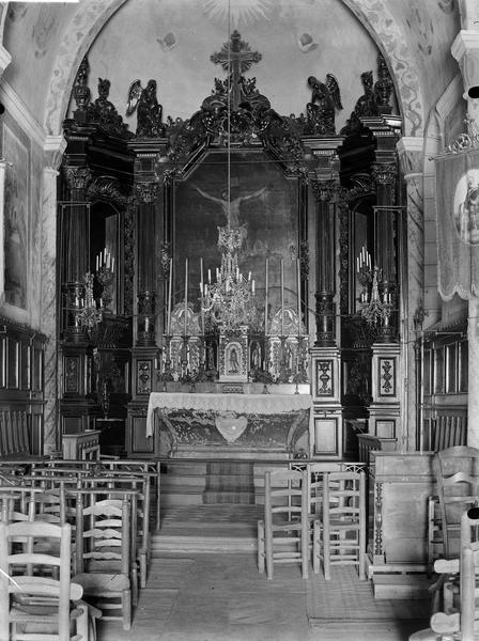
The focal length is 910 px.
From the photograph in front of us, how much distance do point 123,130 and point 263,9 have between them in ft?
10.1

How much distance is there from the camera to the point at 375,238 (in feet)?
46.9

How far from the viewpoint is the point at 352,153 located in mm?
14898

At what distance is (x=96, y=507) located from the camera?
6.52 metres

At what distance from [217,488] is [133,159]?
5829mm

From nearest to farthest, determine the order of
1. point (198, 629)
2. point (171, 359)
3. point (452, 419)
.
point (198, 629)
point (452, 419)
point (171, 359)

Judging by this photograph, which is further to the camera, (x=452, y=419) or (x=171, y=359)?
(x=171, y=359)

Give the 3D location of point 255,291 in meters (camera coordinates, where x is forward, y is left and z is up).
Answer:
(15.12, -0.26, 0.49)

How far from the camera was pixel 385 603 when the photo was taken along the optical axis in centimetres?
756

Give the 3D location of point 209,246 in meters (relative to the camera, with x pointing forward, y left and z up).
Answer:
(15.27, 0.51, 1.25)

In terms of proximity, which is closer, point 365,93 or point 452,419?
point 452,419

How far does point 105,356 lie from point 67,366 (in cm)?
93

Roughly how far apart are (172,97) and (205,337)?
166 inches

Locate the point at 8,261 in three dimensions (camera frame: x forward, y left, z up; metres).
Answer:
(12.33, 3.14, 0.81)

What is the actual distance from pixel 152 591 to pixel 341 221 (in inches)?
341

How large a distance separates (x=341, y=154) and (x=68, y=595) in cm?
1130

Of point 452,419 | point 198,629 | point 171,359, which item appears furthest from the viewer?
point 171,359

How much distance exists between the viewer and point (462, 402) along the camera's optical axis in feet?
37.7

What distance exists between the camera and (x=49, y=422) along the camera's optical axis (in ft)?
45.1

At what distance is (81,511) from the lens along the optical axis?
6430 millimetres

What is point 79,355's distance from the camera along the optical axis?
13953 mm

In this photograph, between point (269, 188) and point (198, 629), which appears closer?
point (198, 629)

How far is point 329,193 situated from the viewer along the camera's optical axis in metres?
14.9
